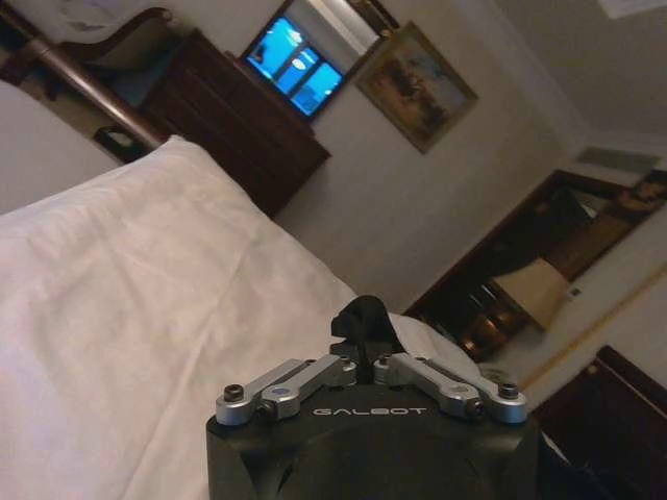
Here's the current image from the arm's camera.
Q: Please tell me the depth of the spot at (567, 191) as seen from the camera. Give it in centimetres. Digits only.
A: 338.1
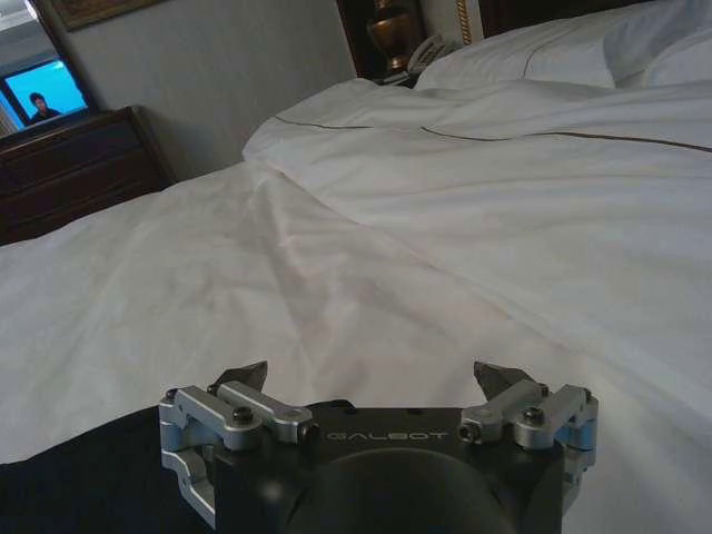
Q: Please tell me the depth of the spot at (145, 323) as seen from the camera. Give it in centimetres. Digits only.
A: 54.1
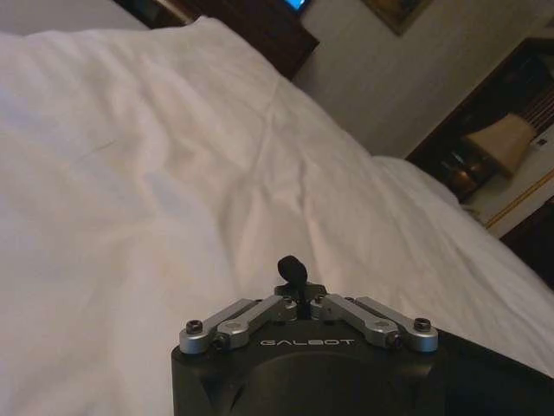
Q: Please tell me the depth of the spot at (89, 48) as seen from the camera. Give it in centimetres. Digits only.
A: 38.7
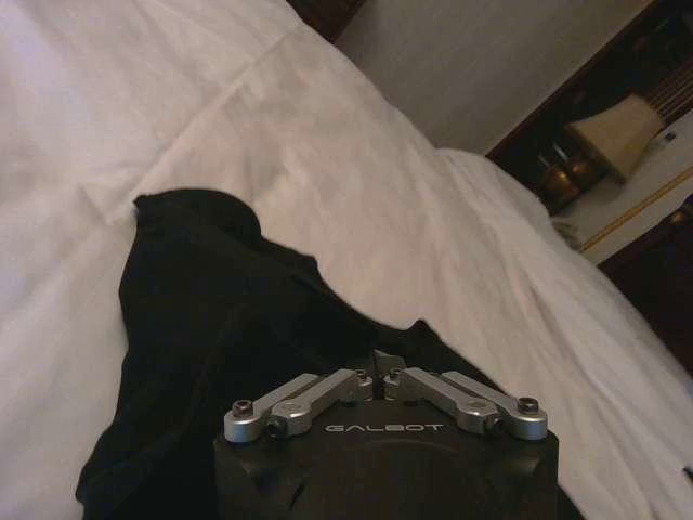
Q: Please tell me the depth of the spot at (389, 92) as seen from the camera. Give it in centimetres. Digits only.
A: 326.7
